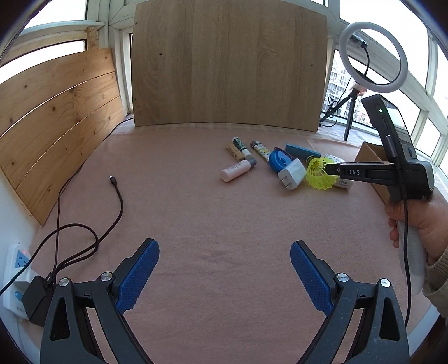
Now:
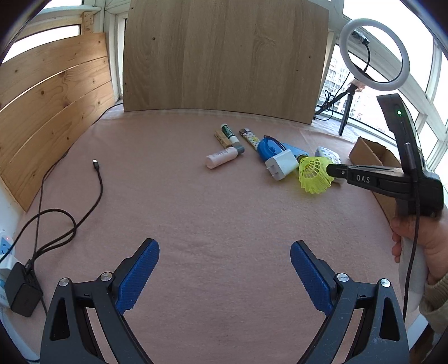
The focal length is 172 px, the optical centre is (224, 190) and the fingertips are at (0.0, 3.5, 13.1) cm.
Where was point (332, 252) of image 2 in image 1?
[342, 254]
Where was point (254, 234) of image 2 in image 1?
[271, 241]
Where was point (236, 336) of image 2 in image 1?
[258, 335]
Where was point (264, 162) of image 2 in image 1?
[276, 173]
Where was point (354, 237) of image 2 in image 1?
[362, 239]
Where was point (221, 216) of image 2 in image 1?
[240, 226]
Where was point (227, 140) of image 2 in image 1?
[239, 154]
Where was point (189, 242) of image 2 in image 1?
[212, 252]
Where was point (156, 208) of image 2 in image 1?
[178, 221]
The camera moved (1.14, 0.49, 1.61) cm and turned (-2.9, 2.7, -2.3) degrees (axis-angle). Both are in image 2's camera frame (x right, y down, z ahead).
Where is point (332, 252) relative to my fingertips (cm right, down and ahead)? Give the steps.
Match in image 1: (342, 254)
Lens distortion: too large to triangulate
Depth by eye ≈ 18.2 cm
Right of the camera ≈ 14.0 cm
Down from the camera ≈ 8.0 cm
From the fingertips = (right, down, depth) − fingertips = (14.0, 8.0, 18.2) − (0.0, 3.5, 13.1) = (14.0, 4.5, 5.1) cm
Between the fingers? no
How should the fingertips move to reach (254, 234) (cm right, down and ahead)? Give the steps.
Match in image 1: (271, 241)
Lens distortion: small
Corrected for the turn = (271, 241) rotated by (2.9, -2.7, 2.3) degrees = (260, 233)
Shift in x = 260 − 254 = 6 px, too small to triangulate
Depth by eye ≈ 19.4 cm
Right of the camera ≈ 3.5 cm
Down from the camera ≈ 5.1 cm
From the fingertips = (right, down, depth) − fingertips = (3.5, 5.1, 19.4) − (0.0, 3.5, 13.1) = (3.5, 1.6, 6.3) cm
Between the fingers? no
